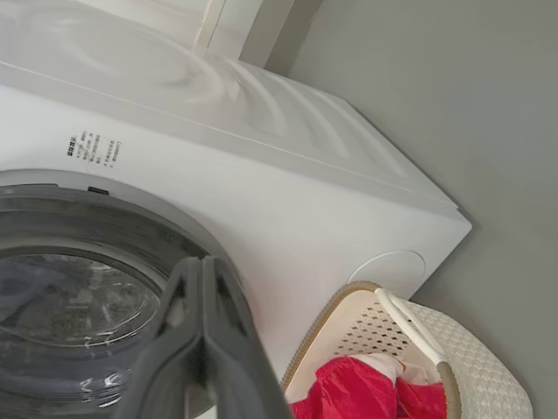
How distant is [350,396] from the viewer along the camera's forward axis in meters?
0.55

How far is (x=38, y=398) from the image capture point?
58.1 centimetres

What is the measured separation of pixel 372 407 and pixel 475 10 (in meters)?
0.60

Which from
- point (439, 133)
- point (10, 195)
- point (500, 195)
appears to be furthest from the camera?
point (439, 133)

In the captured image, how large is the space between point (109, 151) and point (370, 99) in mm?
626

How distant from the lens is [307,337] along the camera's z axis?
2.021 ft

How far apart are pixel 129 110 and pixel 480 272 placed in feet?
1.58

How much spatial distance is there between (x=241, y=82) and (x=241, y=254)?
0.33 meters

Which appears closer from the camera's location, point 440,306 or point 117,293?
point 117,293

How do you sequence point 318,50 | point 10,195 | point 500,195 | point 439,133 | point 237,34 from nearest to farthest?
point 10,195
point 500,195
point 439,133
point 318,50
point 237,34

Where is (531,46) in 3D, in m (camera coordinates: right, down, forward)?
(0.314, -0.205, 0.629)

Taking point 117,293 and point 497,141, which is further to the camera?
point 497,141

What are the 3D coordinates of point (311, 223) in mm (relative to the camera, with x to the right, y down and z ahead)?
(35, 17, 524)

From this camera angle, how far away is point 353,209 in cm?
53.1

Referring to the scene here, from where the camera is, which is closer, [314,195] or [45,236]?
[45,236]

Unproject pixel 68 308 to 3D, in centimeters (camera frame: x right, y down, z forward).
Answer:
(-27.4, 13.1, 51.5)

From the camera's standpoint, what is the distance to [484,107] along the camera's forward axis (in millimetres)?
671

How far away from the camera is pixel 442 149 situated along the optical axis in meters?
0.72

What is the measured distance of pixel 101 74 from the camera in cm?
47.8

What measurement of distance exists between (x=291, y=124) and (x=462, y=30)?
327 mm

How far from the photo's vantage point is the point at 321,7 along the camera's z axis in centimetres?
120.7

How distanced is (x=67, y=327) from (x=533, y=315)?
569mm

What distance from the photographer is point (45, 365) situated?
574 mm
